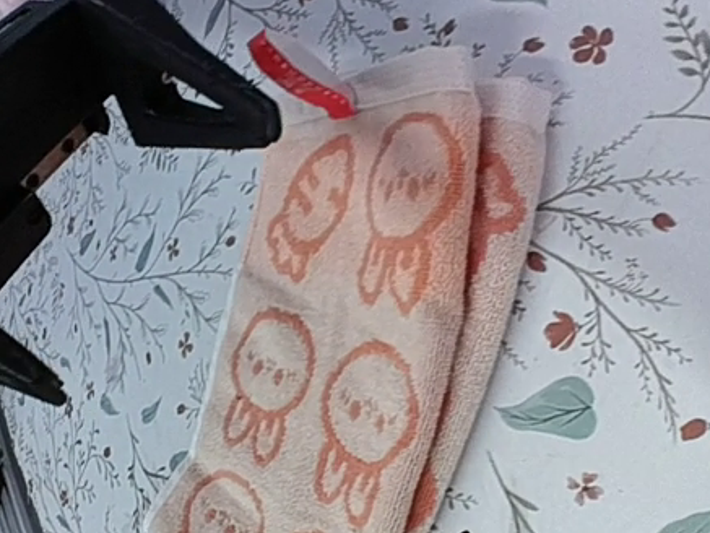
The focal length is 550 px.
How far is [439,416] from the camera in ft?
0.575

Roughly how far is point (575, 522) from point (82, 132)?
0.218 m

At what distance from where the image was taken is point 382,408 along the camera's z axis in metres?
0.185

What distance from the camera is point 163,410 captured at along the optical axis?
0.985 ft

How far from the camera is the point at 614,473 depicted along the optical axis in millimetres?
146

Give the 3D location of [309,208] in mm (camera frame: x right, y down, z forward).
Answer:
(-19, -24, 230)

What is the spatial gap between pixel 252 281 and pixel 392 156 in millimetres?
92

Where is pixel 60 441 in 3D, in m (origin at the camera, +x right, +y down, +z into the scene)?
(-0.241, 0.144, 0.396)

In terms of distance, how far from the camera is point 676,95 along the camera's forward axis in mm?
154

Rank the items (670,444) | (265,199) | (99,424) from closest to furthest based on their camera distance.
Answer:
(670,444) → (265,199) → (99,424)

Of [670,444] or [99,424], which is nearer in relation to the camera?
[670,444]

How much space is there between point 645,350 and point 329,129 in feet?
0.491

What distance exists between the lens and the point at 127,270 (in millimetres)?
360

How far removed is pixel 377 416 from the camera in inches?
7.38

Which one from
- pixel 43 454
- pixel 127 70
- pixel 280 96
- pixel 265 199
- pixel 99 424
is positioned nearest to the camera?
pixel 127 70

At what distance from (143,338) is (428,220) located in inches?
8.92

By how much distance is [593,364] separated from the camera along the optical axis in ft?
0.519

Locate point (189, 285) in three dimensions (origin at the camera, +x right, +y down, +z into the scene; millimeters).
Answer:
(-94, 10, 305)

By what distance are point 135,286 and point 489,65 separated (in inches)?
10.31

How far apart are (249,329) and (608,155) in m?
0.163

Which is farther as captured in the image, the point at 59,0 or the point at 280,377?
the point at 280,377

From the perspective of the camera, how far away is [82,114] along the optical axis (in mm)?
180

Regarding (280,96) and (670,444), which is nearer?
(670,444)
